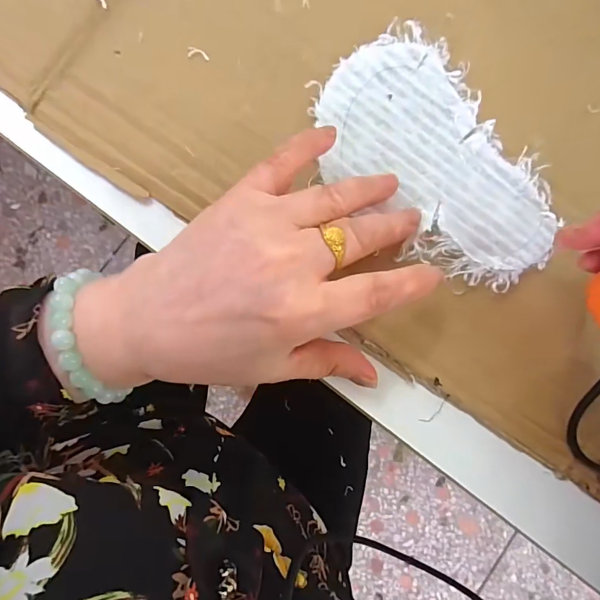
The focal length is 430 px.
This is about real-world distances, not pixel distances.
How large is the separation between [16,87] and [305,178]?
6.22 inches

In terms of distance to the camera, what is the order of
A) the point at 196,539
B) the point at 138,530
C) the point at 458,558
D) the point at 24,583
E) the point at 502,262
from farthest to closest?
the point at 458,558 → the point at 502,262 → the point at 196,539 → the point at 138,530 → the point at 24,583

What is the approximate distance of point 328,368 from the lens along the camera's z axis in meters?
0.209

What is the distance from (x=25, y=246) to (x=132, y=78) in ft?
3.154

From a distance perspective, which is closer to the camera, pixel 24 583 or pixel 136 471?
pixel 24 583

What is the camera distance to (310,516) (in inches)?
12.29

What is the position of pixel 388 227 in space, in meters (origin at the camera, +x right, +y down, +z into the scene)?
(0.042, -0.032, 0.214)

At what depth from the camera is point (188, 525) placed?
0.199 meters

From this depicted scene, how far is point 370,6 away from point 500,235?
14.6 cm

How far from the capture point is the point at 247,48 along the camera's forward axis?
25.1 centimetres

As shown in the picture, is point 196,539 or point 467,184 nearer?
point 196,539

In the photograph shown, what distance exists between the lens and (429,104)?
255 millimetres

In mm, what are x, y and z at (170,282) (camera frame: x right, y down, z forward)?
(-57, -6, 187)

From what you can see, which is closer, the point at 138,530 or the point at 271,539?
the point at 138,530

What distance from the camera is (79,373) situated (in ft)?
0.639

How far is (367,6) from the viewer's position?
26.6 centimetres

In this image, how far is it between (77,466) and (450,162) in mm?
277

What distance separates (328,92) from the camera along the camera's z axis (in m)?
0.248

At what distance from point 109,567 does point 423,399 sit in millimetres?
169

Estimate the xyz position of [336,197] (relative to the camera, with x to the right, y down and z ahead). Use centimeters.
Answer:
(1.6, -4.4, 20.2)

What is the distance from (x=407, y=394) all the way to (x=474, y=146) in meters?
0.139

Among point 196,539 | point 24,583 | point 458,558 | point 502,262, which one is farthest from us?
point 458,558

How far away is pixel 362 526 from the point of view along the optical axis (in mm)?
962
